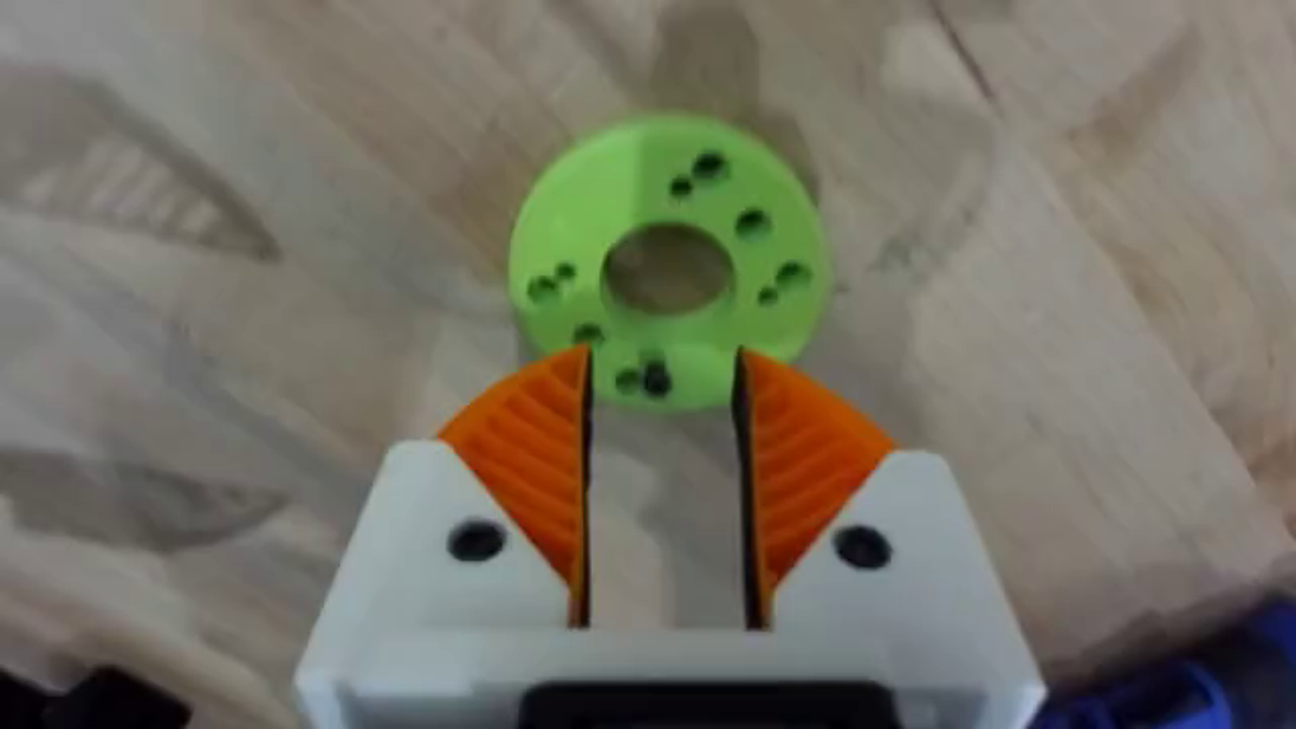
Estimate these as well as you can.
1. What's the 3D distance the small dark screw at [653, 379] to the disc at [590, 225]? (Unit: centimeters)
5.0
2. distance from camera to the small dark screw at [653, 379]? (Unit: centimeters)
22.1
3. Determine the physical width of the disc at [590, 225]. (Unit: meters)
0.089
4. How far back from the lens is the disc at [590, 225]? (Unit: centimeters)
20.0
